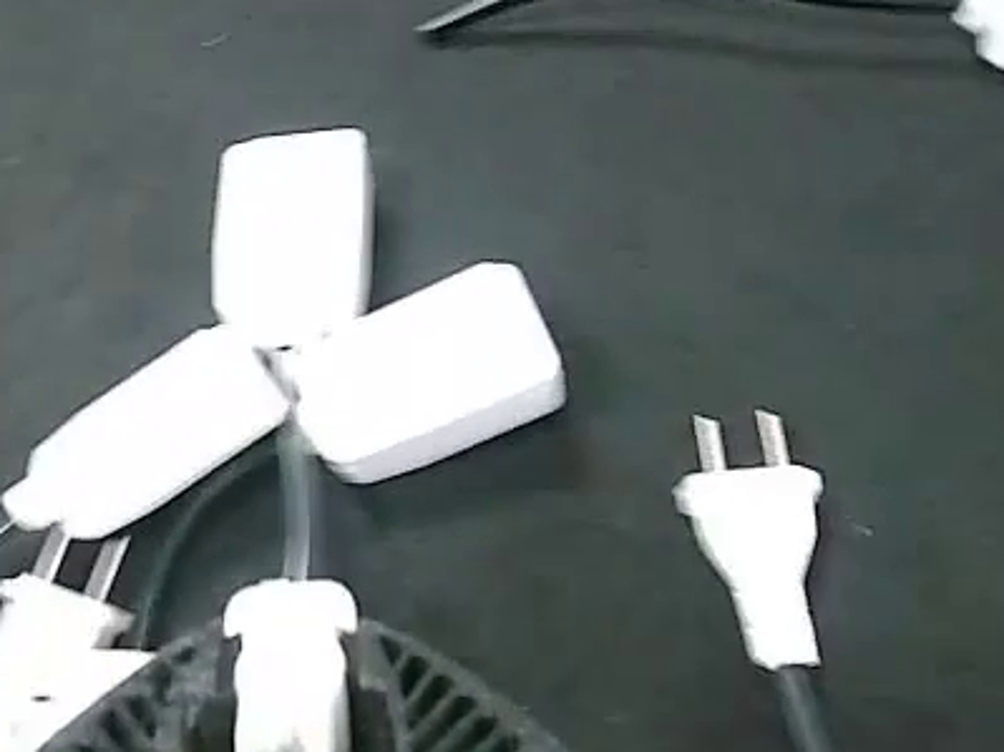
Tell me if the white plug at pixel column 290, row 237 would slide into a 0.67 in opening without touching the sides.

No

Compute the depth of the white plug at pixel column 290, row 237 in camera coordinates. (Unit: inches)

9.4

